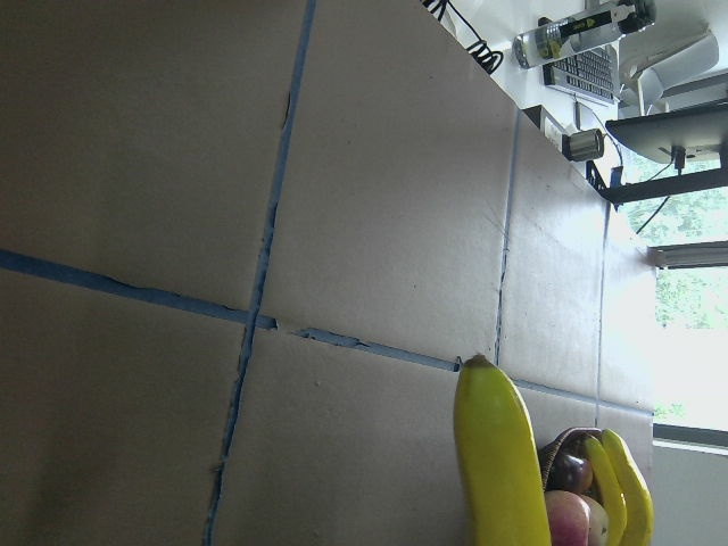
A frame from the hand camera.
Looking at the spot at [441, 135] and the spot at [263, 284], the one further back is the spot at [441, 135].
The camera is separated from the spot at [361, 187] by 512 millimeters.
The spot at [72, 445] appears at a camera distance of 309 millimeters.
